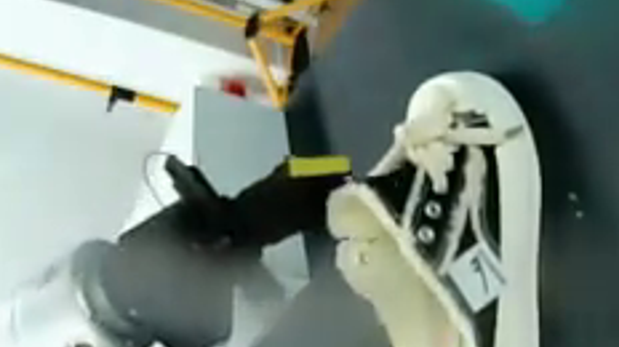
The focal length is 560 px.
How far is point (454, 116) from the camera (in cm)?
38.5
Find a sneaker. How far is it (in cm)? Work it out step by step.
Position in the image: (438, 233)
Endpoints: (337, 249), (537, 249)
Apparent size = 537 - 337 = 200 px
Real size ≈ 13.6 cm
Depth = focal length · real size / apparent size = 560 · 13.6 / 200 = 38.1 cm
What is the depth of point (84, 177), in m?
1.963
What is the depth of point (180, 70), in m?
2.440
